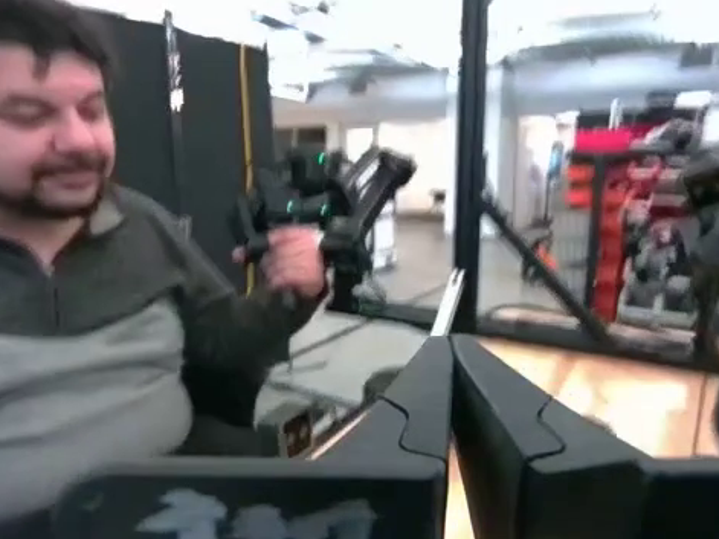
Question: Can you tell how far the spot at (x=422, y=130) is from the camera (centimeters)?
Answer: 502

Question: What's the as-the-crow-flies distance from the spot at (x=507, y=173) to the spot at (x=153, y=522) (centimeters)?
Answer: 522

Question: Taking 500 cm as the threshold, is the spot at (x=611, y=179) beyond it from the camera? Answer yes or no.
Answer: No.

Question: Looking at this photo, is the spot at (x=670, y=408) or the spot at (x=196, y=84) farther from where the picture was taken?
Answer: spot at (x=196, y=84)

